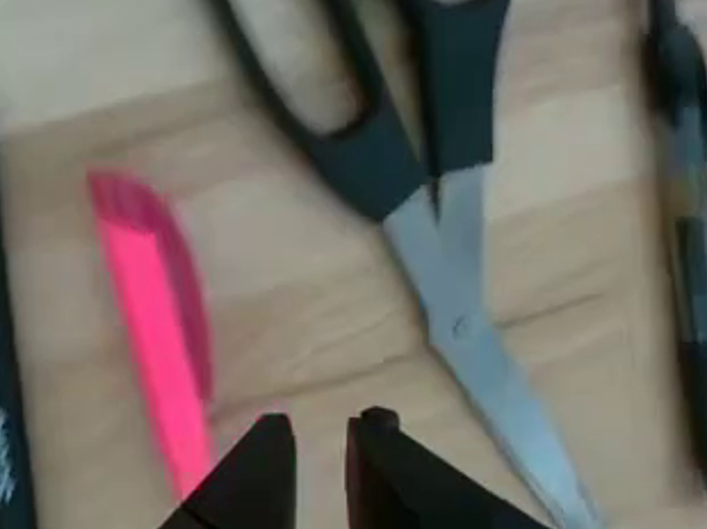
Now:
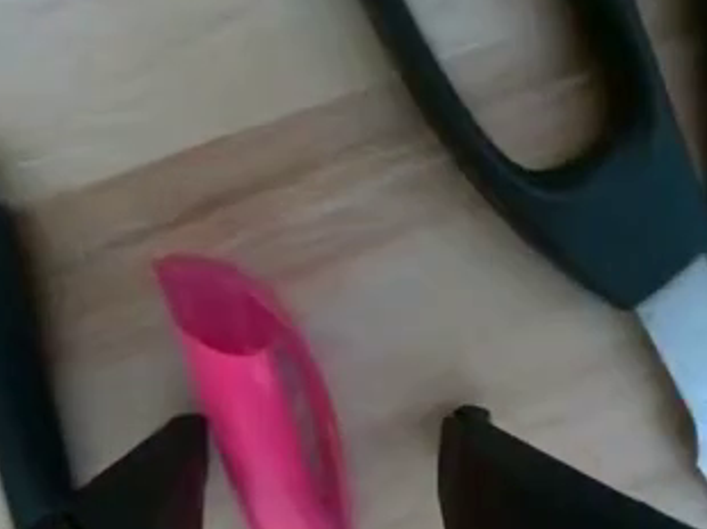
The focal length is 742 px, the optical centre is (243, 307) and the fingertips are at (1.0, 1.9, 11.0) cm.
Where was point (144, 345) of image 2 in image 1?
[71, 236]
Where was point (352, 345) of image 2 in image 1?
[215, 245]
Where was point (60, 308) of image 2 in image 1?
[14, 208]
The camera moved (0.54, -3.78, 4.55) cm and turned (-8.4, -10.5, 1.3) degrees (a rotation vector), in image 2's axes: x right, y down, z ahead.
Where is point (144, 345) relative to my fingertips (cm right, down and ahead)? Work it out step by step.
Match in image 1: (71, 236)
Lens distortion: small
Corrected for the turn = (71, 236) rotated by (8.4, 10.5, -1.3) degrees = (205, 129)
Shift in y = 129 - 345 = -216 px
Pixels from centre = 129 - 307 = -178 px
Depth = (focal length * move down - pixels from centre * move ahead) / shift = (742 * (-3.78) - (-178) * 4.55) / (-216) = (-2804.76 - (-809.9)) / (-216) = -1994.86 / (-216) = 9.2 cm
Right of the camera = (x - centre x) * depth / focal length = (144 - 243) * 9.2 / 742 = -1.2 cm
Down from the camera = (y - centre y) * depth / focal length = (345 - 307) * 9.2 / 742 = 0.5 cm
From the fingertips = (right, down, depth) - fingertips = (-1.2, 0.5, 9.2) - (1.0, 1.9, 11.0) = (-2.2, -1.4, -1.8) cm
Between the fingers? no
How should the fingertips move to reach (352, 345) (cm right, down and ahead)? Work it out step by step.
Match in image 1: (215, 245)
Lens distortion: small
Corrected for the turn = (215, 245) rotated by (8.4, 10.5, -1.3) degrees = (350, 131)
Shift in y = 131 - 345 = -214 px
Pixels from centre = 131 - 307 = -176 px
Depth = (focal length * move down - pixels from centre * move ahead) / shift = (742 * (-3.78) - (-176) * 4.55) / (-214) = (-2804.76 - (-800.8)) / (-214) = -2003.96 / (-214) = 9.4 cm
Right of the camera = (x - centre x) * depth / focal length = (352 - 243) * 9.4 / 742 = 1.4 cm
Down from the camera = (y - centre y) * depth / focal length = (345 - 307) * 9.4 / 742 = 0.5 cm
From the fingertips = (right, down, depth) - fingertips = (1.4, 0.5, 9.4) - (1.0, 1.9, 11.0) = (0.4, -1.4, -1.6) cm
Between the fingers? no
